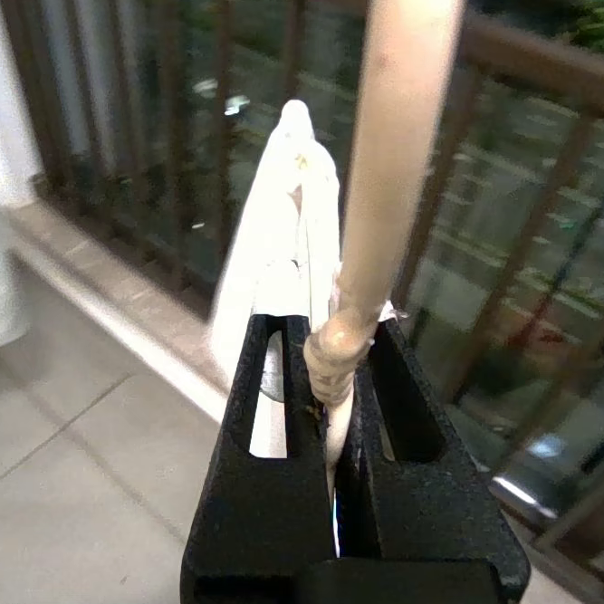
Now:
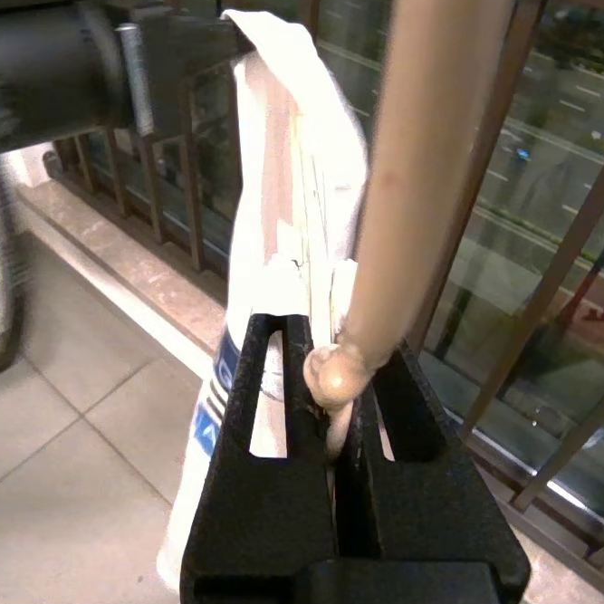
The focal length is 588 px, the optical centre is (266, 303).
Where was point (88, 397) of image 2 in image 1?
[70, 409]
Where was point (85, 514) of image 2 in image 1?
[70, 521]
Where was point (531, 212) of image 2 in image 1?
[486, 235]
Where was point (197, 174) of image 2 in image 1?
[180, 199]
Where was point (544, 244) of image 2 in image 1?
[497, 264]
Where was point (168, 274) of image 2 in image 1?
[150, 292]
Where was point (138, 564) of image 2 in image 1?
[122, 567]
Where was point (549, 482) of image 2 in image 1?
[498, 477]
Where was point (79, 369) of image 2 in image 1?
[61, 382]
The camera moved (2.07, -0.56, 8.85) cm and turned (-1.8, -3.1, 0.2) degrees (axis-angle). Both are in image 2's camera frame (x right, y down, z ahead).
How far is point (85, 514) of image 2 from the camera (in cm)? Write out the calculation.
Match in image 1: (70, 521)
Lens distortion: small
Corrected for the turn = (70, 521) rotated by (1.8, 3.1, -0.2) degrees = (107, 498)
Disparity in x = 107 − 85 = 22 px
Pixels from centre = 107 − 266 = -159 px
Depth = (focal length × move right − pixels from centre × move ahead) / disparity = (588 × 2.07 − (-159) × 8.85) / 22 = (1217.16 − (-1407.15)) / 22 = 2624.31 / 22 = 119.3 cm
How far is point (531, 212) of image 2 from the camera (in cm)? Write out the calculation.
Match in image 1: (486, 235)
Lens distortion: small
Corrected for the turn = (486, 235) rotated by (1.8, 3.1, -0.2) degrees = (524, 214)
Disparity in x = 524 − 531 = -7 px, too small to triangulate
Estimated depth ≈ 62.6 cm
